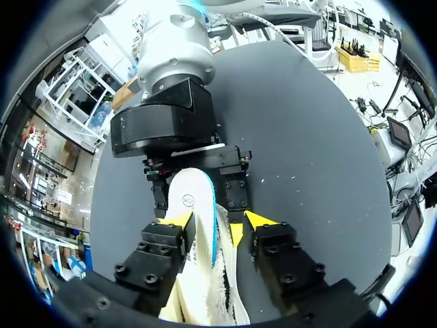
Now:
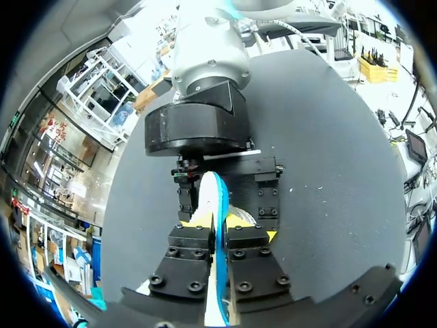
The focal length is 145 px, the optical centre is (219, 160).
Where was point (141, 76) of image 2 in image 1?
[117, 75]
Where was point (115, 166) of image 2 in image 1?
[95, 168]
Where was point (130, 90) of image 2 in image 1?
[107, 89]
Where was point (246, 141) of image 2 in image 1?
[211, 135]
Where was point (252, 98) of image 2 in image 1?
[221, 91]
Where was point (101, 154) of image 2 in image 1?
[82, 157]
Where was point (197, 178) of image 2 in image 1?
[169, 174]
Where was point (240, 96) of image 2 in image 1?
[203, 91]
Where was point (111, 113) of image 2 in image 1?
[89, 115]
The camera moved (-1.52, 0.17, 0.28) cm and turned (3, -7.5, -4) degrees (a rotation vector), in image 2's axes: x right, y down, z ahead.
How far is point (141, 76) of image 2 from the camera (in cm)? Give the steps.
Same point in image 1: (117, 75)
Lens distortion: too large to triangulate
Depth ≈ 278.9 cm
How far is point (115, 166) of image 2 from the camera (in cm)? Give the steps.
Same point in image 1: (95, 168)
Lens distortion: too large to triangulate
Depth ≈ 217.0 cm
